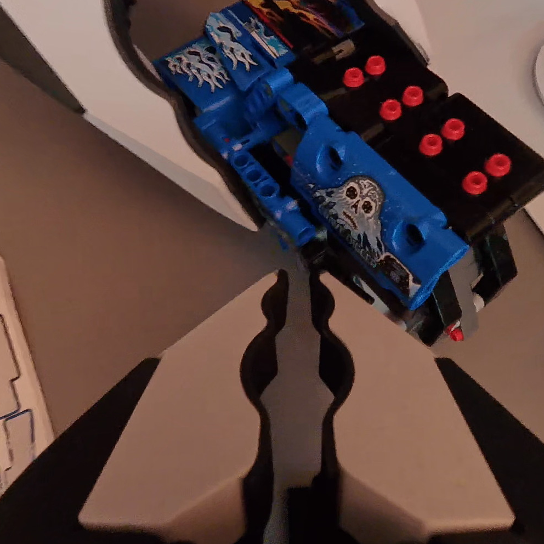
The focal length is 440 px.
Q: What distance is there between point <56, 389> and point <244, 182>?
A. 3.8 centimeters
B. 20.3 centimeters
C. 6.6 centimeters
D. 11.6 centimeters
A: D
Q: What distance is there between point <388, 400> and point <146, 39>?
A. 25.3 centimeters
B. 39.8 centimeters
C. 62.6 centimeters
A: A
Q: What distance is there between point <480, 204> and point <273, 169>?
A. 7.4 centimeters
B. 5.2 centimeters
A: A
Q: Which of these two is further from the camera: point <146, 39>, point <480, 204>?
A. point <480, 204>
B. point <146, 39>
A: B
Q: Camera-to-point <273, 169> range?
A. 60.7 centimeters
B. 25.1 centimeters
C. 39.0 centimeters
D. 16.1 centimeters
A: D
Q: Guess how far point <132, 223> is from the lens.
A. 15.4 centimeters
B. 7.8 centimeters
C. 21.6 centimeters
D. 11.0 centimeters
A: C
